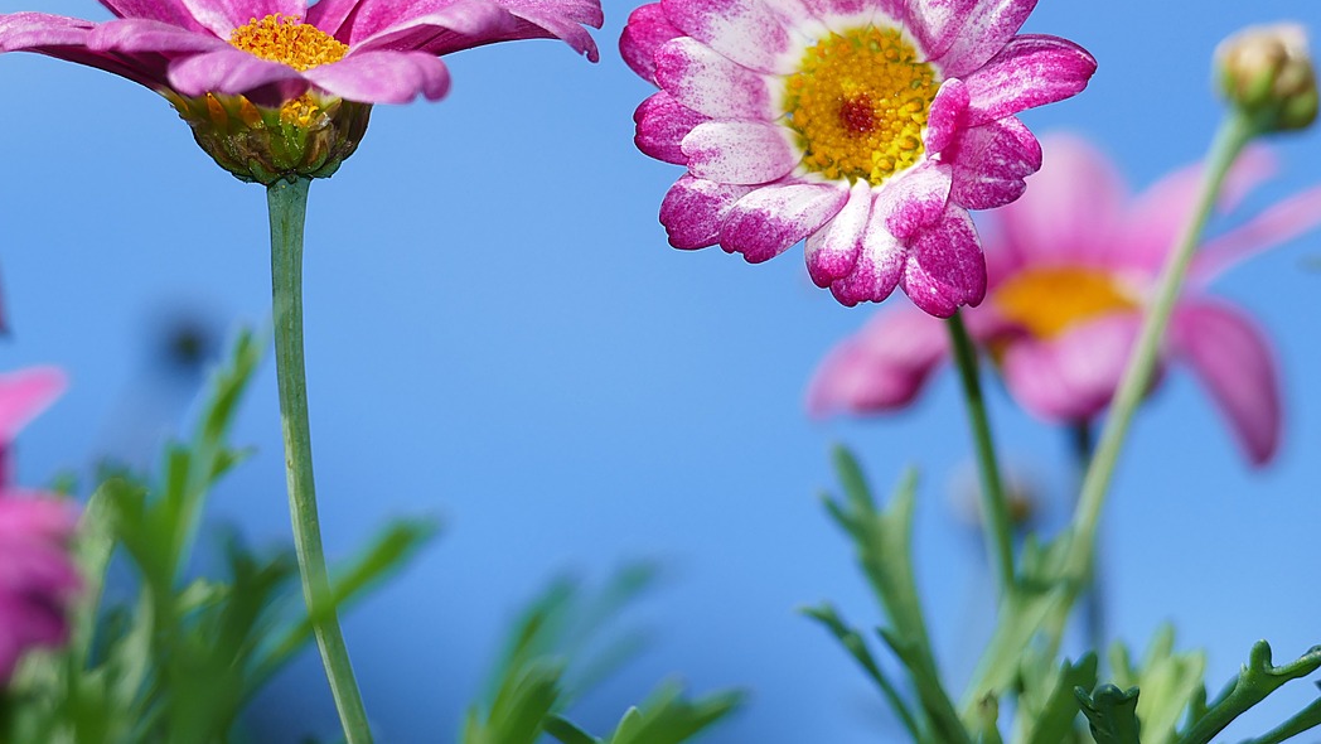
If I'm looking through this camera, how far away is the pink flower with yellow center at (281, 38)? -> It's 21.4 cm away.
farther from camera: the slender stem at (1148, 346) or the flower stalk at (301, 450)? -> The slender stem sits farther back.
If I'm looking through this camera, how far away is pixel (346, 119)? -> That's 19.9 cm.
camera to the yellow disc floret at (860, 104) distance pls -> Approximately 20.7 cm.
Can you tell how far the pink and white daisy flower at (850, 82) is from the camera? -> Maybe 20.7 cm.
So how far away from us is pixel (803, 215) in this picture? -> Looks like 20.0 cm.
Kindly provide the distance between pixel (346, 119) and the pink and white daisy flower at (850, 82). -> ~4.3 cm
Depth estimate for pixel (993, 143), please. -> Maybe 19.0 cm.
